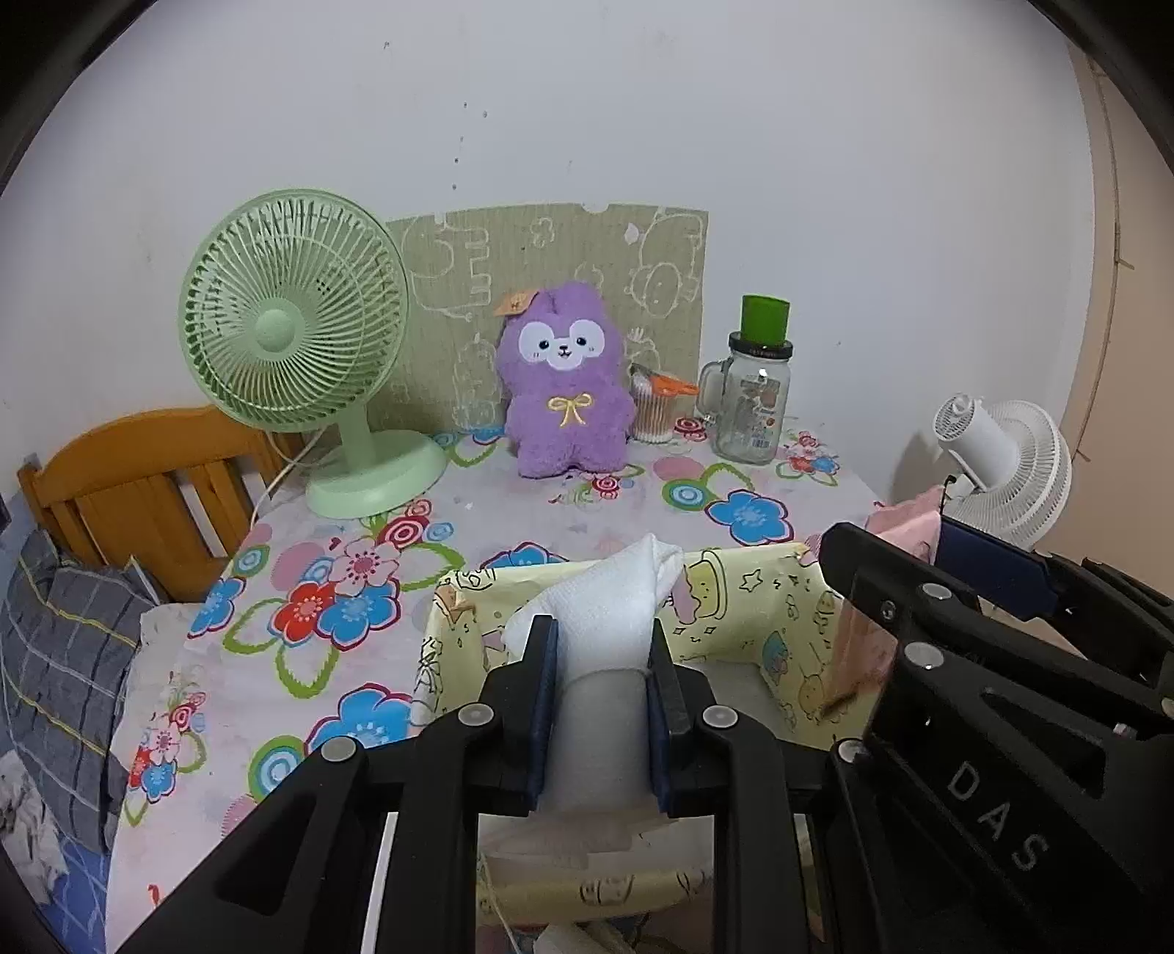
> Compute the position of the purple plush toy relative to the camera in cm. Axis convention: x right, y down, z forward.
(-2.7, -13.2, 44.0)
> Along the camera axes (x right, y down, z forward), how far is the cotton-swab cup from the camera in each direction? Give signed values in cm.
(7.3, -11.7, 51.2)
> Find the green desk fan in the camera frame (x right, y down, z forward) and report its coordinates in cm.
(-22.9, -11.5, 29.0)
